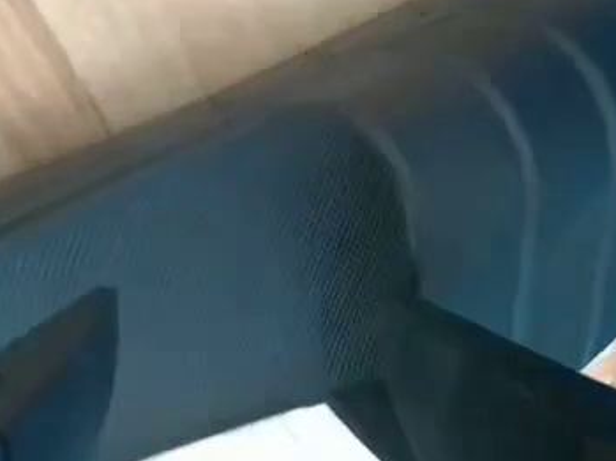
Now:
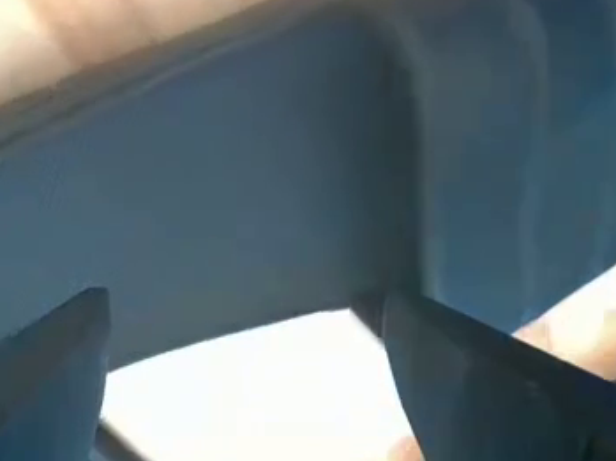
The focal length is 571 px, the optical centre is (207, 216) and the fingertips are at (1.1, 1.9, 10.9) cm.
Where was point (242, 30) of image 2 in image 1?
[208, 126]
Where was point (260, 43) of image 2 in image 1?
[226, 140]
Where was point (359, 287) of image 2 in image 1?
[338, 381]
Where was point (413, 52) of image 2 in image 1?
[393, 151]
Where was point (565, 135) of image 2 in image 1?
[559, 235]
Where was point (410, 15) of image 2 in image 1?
[386, 115]
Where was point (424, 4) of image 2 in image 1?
[399, 104]
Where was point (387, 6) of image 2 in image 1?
[360, 105]
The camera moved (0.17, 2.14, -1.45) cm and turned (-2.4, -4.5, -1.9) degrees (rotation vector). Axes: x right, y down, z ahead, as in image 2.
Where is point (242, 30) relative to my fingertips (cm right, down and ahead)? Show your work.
Match in image 1: (208, 126)
Lens distortion: small
Without the rotation = (208, 126) rotated by (2.4, 4.5, 1.9) degrees = (257, 102)
Parallax in y = 102 − 30 = 72 px
Pixels from centre = 102 − 216 = -114 px
Depth = (focal length × move down − pixels from centre × move ahead) ÷ parallax = (571 × 2.14 − (-114) × (-1.45)) ÷ 72 = (1221.94 − 165.3) ÷ 72 = 1056.64 ÷ 72 = 14.7 cm
Right of the camera = (x − centre x) × depth ÷ focal length = (242 − 207) × 14.7 ÷ 571 = 0.9 cm
Down from the camera = (y − centre y) × depth ÷ focal length = (30 − 216) × 14.7 ÷ 571 = -4.8 cm
Offset = (right, down, depth) − fingertips = (0.9, -4.8, 14.7) − (1.1, 1.9, 10.9) = (-0.2, -6.7, 3.8) cm
Would closing now pinch that exact spot? no
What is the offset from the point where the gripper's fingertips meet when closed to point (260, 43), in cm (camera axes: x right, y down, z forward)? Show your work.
Match in image 1: (226, 140)
Lens distortion: small
Without the rotation = (226, 140) rotated by (2.4, 4.5, 1.9) degrees = (274, 116)
Parallax in y = 116 − 43 = 73 px
Pixels from centre = 116 − 216 = -100 px
Depth = (focal length × move down − pixels from centre × move ahead) ÷ parallax = (571 × 2.14 − (-100) × (-1.45)) ÷ 73 = (1221.94 − 145) ÷ 73 = 1076.94 ÷ 73 = 14.8 cm
Right of the camera = (x − centre x) × depth ÷ focal length = (260 − 207) × 14.8 ÷ 571 = 1.4 cm
Down from the camera = (y − centre y) × depth ÷ focal length = (43 − 216) × 14.8 ÷ 571 = -4.5 cm
Offset = (right, down, depth) − fingertips = (1.4, -4.5, 14.8) − (1.1, 1.9, 10.9) = (0.3, -6.4, 3.9) cm
Would closing now pinch that exact spot? no
